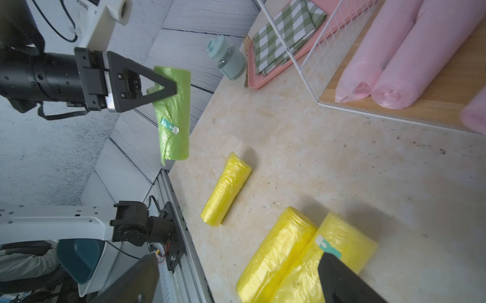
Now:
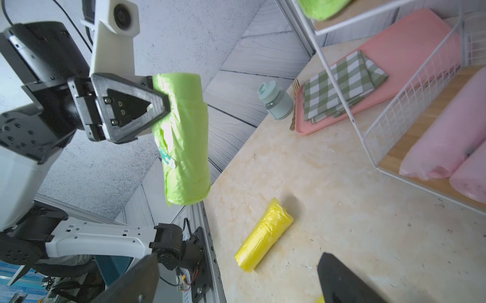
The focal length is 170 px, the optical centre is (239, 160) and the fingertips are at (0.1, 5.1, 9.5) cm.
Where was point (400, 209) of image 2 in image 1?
[338, 134]
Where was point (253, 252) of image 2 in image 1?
[217, 207]
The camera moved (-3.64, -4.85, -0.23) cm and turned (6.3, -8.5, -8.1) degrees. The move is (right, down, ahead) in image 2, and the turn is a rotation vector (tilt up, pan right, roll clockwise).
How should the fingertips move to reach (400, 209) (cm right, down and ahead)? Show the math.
Match in image 1: (338, 134)
Lens distortion: small, but non-square pixels can throw off triangulation
Depth ≈ 23.7 cm
Right of the camera ≈ 22.5 cm
Down from the camera ≈ 6.3 cm
From the fingertips = (right, down, depth) - fingertips = (22.5, 6.3, 23.7) - (0.1, 5.1, 9.5) = (22.4, 1.2, 14.2) cm
Between the fingers? no
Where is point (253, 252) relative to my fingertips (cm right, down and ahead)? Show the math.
Match in image 1: (217, 207)
Lens distortion: small, but non-square pixels can throw off triangulation
Depth ≈ 33.2 cm
Right of the camera ≈ 2.7 cm
Down from the camera ≈ 16.7 cm
From the fingertips = (right, down, depth) - fingertips = (2.7, 16.7, 33.2) - (0.1, 5.1, 9.5) = (2.6, 11.6, 23.7) cm
Between the fingers? no
